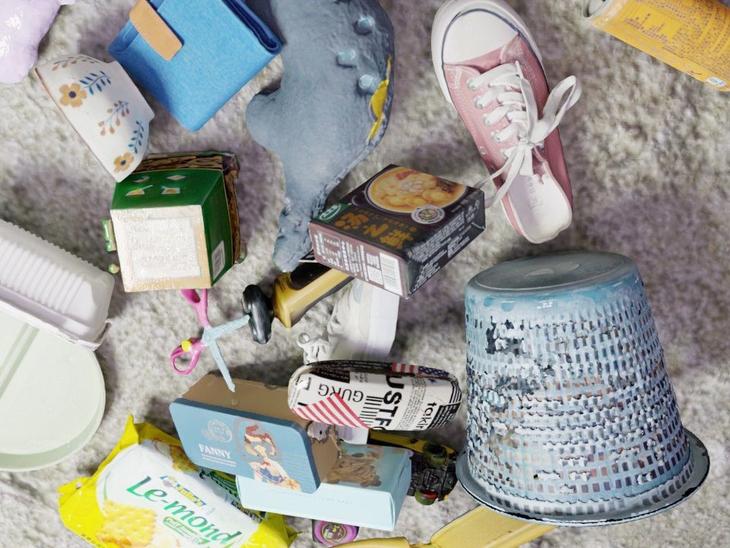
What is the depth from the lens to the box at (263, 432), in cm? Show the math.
Edges: (169, 407), (336, 450)
Real size across the line of sight ≈ 17.7 cm
Apparent size = √((336 − 169)² + (450 − 407)²) = 172 px
Focal length ≈ 700 px
Depth = focal length × real size ÷ apparent size = 700 × 17.7 ÷ 172 = 72.0 cm
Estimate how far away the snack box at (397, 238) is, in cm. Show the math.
Edges: (315, 261), (483, 194)
Real size across the line of sight ≈ 15.6 cm
Apparent size = √((483 − 315)² + (261 − 194)²) = 181 px
Depth = focal length × real size ÷ apparent size = 700 × 15.6 ÷ 181 = 60.3 cm
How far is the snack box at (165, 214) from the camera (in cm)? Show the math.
Edges: (103, 223), (239, 223)
Real size across the line of sight ≈ 12.4 cm
Apparent size = 239 − 103 = 136 px
Depth = focal length × real size ÷ apparent size = 700 × 12.4 ÷ 136 = 63.8 cm
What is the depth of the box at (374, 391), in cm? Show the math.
Edges: (288, 390), (461, 401)
Real size across the line of sight ≈ 15.9 cm
Apparent size = √((461 − 288)² + (401 − 390)²) = 173 px
Depth = focal length × real size ÷ apparent size = 700 × 15.9 ÷ 173 = 64.3 cm
